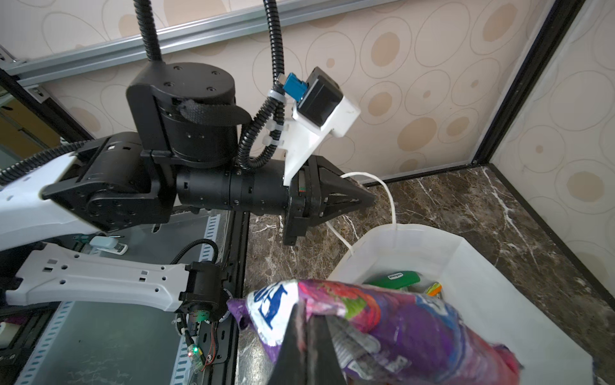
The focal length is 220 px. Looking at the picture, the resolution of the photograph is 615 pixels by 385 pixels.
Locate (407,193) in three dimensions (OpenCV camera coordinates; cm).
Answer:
(28.0, 0.9, 60.2)

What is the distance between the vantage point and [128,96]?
144mm

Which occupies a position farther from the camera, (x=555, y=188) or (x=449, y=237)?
(x=555, y=188)

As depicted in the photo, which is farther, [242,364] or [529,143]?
[529,143]

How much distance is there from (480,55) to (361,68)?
25.7 centimetres

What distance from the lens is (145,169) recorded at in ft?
0.64

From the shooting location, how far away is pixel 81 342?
49.5 cm

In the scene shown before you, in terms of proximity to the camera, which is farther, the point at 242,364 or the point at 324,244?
the point at 324,244

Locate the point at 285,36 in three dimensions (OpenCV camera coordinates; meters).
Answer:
(-0.041, -0.272, 0.405)

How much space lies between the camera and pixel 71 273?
29.3 cm

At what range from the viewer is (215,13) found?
1.214 ft

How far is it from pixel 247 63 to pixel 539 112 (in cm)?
66.0

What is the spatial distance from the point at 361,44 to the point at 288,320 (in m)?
0.48

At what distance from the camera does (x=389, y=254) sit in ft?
1.01

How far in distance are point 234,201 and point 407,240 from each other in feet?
0.72

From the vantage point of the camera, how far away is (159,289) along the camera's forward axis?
350mm

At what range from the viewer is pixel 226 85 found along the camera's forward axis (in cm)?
16.3

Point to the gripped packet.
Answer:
(399, 326)
